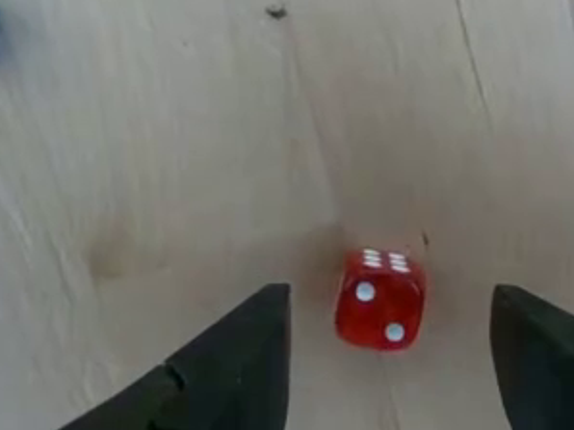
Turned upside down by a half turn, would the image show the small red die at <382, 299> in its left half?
yes

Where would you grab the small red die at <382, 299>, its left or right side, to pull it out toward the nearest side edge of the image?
right

